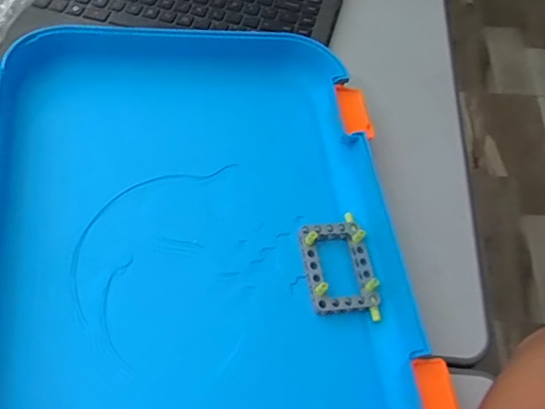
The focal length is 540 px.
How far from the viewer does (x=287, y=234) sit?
42.8cm

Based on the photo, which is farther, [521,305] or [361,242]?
[521,305]

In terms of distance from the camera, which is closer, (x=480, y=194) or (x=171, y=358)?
(x=171, y=358)

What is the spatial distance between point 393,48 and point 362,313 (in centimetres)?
34.7

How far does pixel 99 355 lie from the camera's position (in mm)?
349

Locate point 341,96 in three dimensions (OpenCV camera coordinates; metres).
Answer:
(0.061, -0.096, 0.481)

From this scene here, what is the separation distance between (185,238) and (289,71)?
0.180 meters

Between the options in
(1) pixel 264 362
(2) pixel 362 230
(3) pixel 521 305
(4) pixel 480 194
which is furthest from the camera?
(4) pixel 480 194

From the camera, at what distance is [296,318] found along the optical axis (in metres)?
0.397

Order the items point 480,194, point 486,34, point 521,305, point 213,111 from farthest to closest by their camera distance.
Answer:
point 486,34 > point 480,194 > point 521,305 > point 213,111

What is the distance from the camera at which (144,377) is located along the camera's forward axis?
35.5cm

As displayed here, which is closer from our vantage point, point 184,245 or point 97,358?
point 97,358

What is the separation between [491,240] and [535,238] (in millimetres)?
105

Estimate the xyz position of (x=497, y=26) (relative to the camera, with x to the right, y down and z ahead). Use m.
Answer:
(0.614, -0.485, 1.484)

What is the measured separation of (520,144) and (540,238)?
237 mm

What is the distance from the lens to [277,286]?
15.92 inches

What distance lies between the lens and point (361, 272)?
0.416 metres

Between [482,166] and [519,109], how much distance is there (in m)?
0.199

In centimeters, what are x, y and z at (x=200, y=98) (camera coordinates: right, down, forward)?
(-6.4, -9.4, 48.1)

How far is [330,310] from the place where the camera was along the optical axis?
1.300 ft

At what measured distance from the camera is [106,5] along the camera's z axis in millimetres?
558

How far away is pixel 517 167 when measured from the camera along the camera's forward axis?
1.218m

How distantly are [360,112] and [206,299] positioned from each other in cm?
21.0
